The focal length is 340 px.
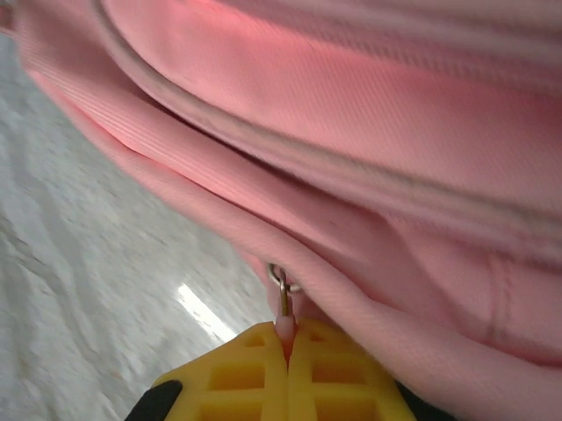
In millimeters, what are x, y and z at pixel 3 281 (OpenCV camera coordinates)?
(-156, 40, 190)

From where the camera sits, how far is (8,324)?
0.612 feet

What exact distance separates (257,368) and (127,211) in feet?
0.438

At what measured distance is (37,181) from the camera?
19.2 cm

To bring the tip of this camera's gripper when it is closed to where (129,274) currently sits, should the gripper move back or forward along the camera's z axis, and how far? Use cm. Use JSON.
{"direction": "forward", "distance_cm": 7.9}

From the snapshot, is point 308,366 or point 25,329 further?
point 25,329

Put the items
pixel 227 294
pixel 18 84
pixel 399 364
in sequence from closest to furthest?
pixel 399 364 < pixel 227 294 < pixel 18 84

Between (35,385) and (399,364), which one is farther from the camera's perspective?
(35,385)

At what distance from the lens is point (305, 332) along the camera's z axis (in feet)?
0.271

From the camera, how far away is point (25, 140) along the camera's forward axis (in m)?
0.198

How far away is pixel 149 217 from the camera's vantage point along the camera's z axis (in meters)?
0.173

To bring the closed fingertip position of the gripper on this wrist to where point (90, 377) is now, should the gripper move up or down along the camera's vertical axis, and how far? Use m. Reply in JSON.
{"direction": "down", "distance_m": 0.049}

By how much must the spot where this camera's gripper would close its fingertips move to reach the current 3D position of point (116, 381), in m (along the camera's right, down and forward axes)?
(-0.083, 0.049, 0.074)

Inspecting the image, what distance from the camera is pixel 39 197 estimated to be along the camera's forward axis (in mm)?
191

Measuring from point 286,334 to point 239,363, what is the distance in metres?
0.015

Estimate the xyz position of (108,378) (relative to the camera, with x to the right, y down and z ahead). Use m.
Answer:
(-0.086, 0.083, 0.169)

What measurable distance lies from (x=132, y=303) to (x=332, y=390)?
13.9cm

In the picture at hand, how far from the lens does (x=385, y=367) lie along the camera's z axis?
0.063 metres

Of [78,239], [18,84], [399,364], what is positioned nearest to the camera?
[399,364]

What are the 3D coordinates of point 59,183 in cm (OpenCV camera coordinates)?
(-12.4, -1.5, 18.9)

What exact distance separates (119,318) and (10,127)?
0.440 ft

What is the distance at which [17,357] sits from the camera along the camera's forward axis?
0.183 meters

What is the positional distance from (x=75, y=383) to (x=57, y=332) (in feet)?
0.092

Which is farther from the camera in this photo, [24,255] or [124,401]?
[24,255]

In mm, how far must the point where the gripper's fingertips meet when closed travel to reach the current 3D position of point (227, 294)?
71

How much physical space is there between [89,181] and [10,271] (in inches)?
2.73

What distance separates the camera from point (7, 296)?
0.189m
